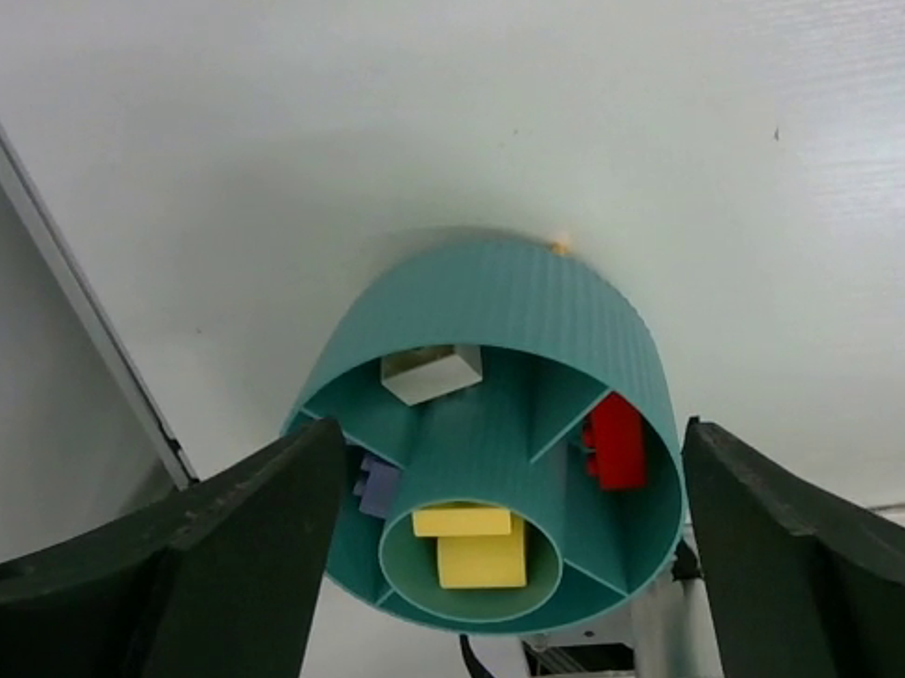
> Which of the two, the round teal bowl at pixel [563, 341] or the red lego, is closer to the fingers of the gripper? Format: JSON
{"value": "round teal bowl"}
